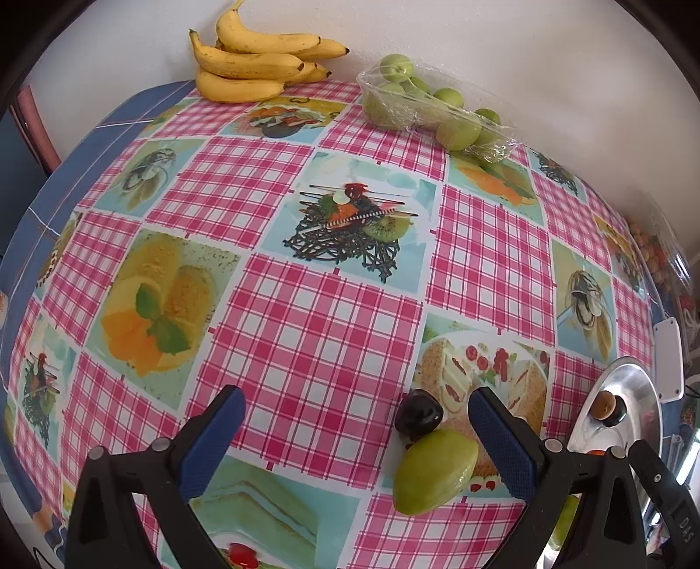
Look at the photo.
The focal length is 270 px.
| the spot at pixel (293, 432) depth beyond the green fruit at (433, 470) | 31 mm. |
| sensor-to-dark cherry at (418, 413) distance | 129 mm. |
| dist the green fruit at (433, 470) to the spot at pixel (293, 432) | 80 mm. |
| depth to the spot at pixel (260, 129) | 230 mm. |
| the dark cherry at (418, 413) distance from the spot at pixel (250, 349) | 104 mm. |
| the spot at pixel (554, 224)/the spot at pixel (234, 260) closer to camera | The spot at pixel (234, 260). |
